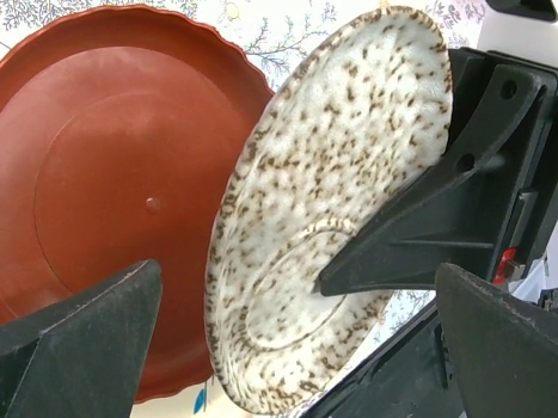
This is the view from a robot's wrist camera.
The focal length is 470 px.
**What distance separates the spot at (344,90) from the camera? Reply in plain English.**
From where the picture was taken, the spot at (344,90) is about 6.1 inches away.

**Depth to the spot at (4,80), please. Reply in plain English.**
The distance between the lens and the spot at (4,80) is 6.7 inches.

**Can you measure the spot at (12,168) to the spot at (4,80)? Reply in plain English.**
The spot at (4,80) lies at a distance from the spot at (12,168) of about 1.3 inches.

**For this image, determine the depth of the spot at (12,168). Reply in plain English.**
The spot at (12,168) lies at roughly 7.2 inches from the camera.

